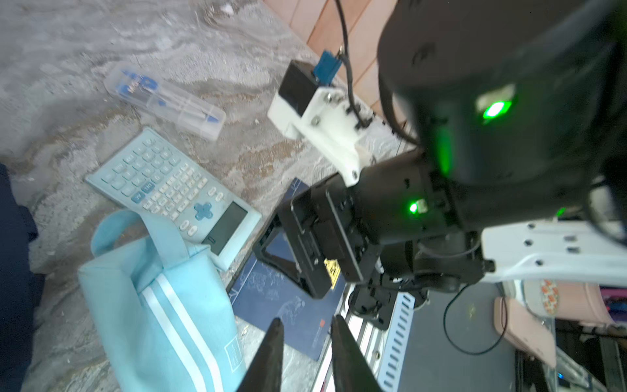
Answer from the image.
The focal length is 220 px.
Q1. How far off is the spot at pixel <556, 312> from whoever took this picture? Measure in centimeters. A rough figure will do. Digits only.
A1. 45

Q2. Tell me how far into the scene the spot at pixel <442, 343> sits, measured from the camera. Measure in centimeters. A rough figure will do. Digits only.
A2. 38

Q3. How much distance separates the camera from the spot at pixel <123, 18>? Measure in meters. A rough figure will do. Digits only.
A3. 0.29

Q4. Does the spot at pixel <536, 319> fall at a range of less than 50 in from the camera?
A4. yes

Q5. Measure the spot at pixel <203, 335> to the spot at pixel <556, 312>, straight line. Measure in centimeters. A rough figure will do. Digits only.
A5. 67

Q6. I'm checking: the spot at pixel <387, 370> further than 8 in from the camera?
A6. yes

